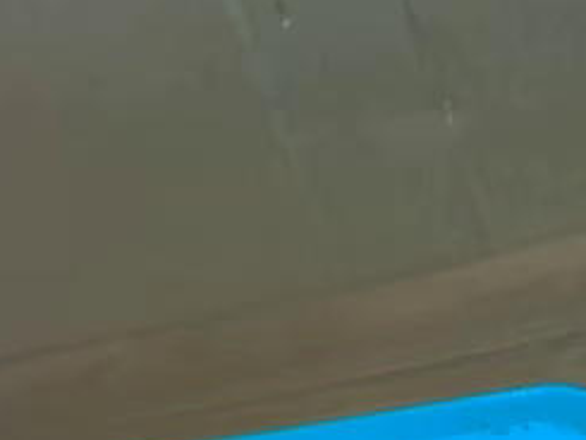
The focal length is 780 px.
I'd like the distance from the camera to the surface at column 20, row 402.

around 768mm

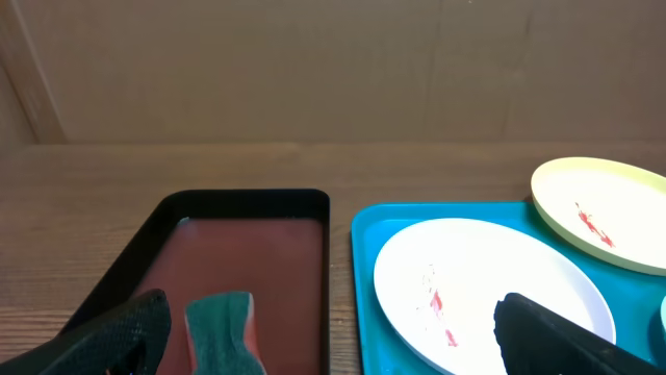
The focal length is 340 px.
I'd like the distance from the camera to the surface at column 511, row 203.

around 404mm

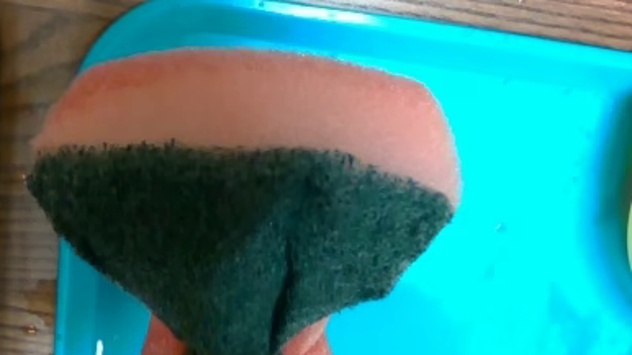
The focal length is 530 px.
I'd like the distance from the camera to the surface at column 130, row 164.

around 62mm

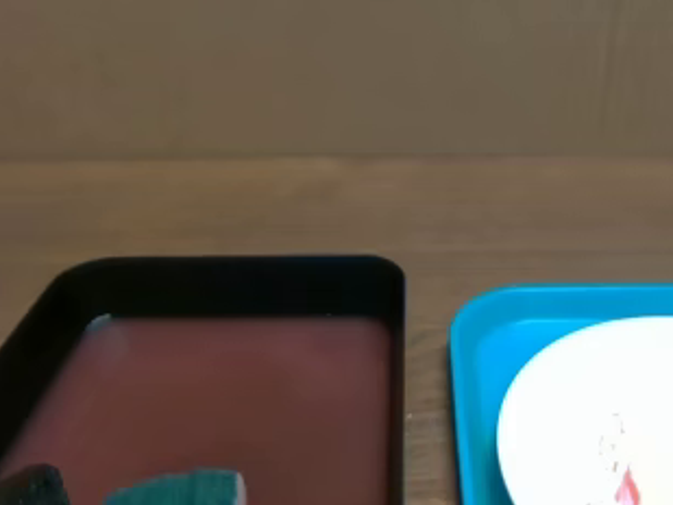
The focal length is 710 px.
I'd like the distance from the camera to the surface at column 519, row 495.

around 265mm

